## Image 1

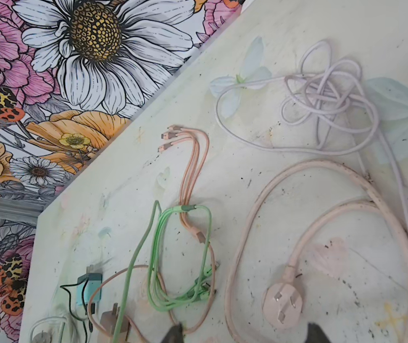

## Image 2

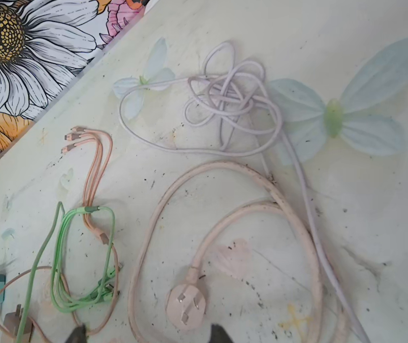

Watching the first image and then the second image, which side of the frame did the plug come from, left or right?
Right.
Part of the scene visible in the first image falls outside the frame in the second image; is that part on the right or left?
Left.
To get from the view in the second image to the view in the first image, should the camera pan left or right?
Left.
